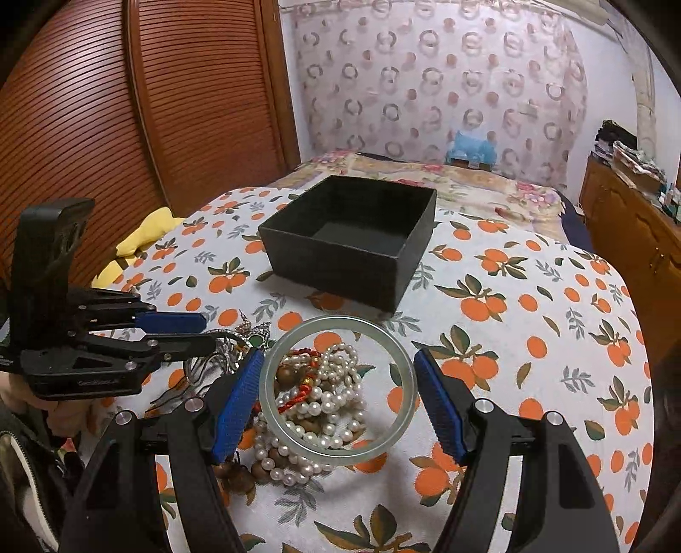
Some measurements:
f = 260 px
> Distance from camera to the surface at (x=451, y=75): does it exceed 30 inches?
yes
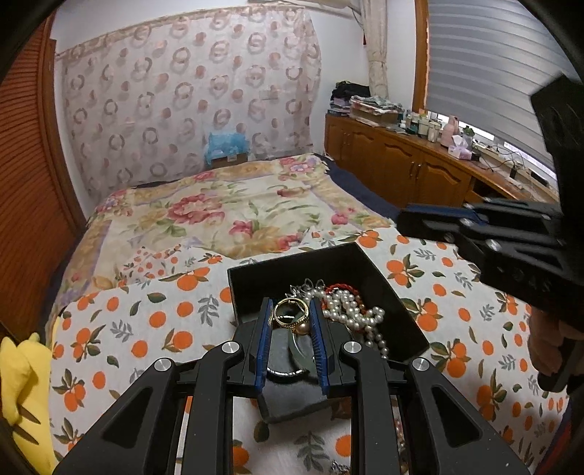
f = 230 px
> Distance from camera to the surface at (x=406, y=218): does it exceed 3 inches?
yes
